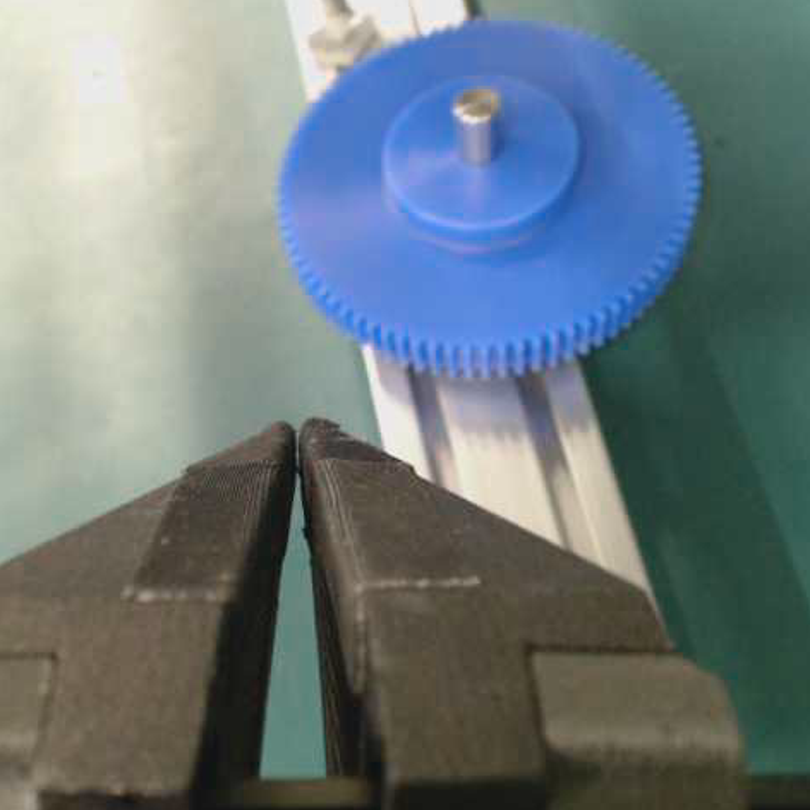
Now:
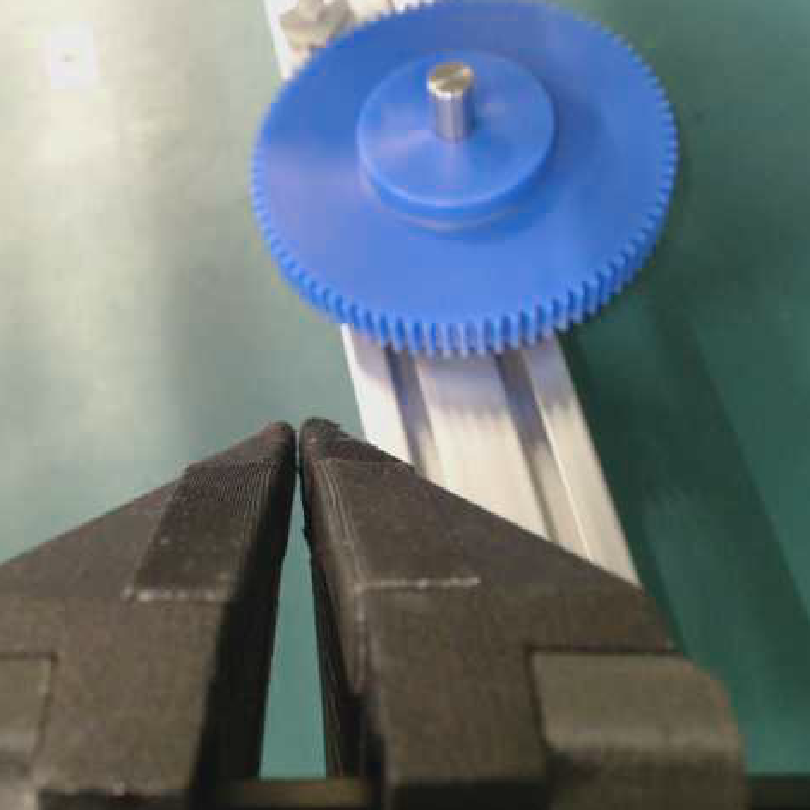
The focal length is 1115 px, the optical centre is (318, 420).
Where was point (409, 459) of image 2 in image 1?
[425, 472]
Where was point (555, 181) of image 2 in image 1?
[578, 206]
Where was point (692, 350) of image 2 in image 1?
[711, 375]
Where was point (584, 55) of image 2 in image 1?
[608, 82]
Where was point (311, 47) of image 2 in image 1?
[338, 67]
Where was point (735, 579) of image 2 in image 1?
[751, 603]
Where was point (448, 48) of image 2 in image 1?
[475, 74]
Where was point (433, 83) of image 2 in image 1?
[459, 108]
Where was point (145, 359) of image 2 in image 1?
[168, 374]
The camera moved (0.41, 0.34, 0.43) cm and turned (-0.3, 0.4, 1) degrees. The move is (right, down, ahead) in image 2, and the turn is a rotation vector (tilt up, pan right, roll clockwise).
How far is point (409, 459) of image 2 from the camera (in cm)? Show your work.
Same point in image 1: (425, 472)
Lens distortion: small
With the camera's turn undone = (425, 472) rotated by (0.3, -0.4, -1) degrees = (418, 464)
Shift in x = 418 - 409 = 9 px, too small to triangulate
Depth: about 31.5 cm
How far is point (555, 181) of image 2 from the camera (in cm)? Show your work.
Same point in image 1: (578, 206)
Lens distortion: small
With the camera's turn undone = (578, 206) rotated by (0.3, -0.4, -1) degrees = (566, 196)
Shift in y = 196 - 181 = 15 px
Pixels from centre = 196 - 420 = -224 px
Depth = (focal length * move down - pixels from centre * move ahead) / shift = (1115 * 0.34 - (-224) * 0.43) / 15 = (379.1 - (-96.32)) / 15 = 475.42 / 15 = 31.7 cm
